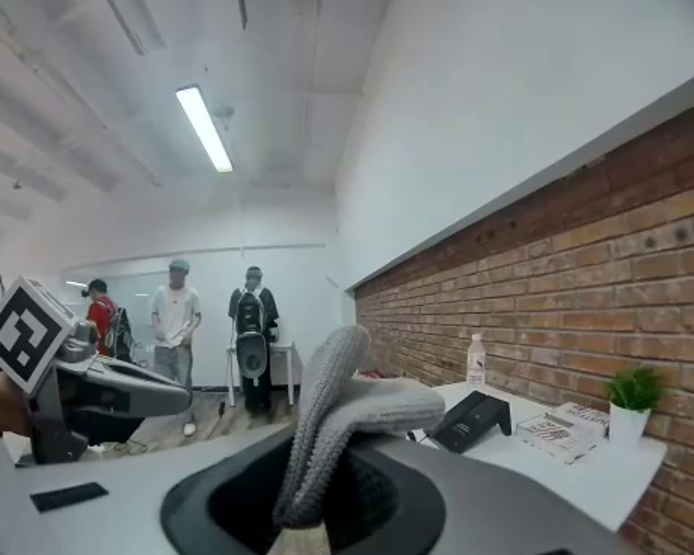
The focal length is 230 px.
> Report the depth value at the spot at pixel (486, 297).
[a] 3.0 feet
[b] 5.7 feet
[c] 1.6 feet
a
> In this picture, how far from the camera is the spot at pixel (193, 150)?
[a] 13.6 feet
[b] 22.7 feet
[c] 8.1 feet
c
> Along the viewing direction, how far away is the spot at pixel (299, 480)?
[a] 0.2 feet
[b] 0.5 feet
a
